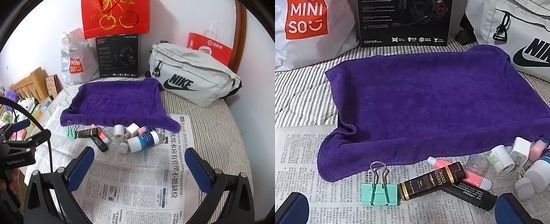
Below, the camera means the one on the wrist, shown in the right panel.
1. Pick the nearer of the dark tube located at (431, 182) and the towel located at (434, 100).
the dark tube
2. How much is the distance from the grey pouch located at (543, 38) to the point at (311, 20)? A rough figure will do.
467 mm
3. Between the point at (524, 148) and the point at (276, 104), which is nearer the lens?
the point at (524, 148)
4. Is the white bag located at (296, 9) set back farther from the camera than the black stick located at (472, 195)?
yes
5. is the green clip located at (379, 193) closer than 580 mm to the camera
yes
6. Which of the grey pouch located at (543, 38) and the point at (543, 203) is the camera farther from?
the grey pouch located at (543, 38)
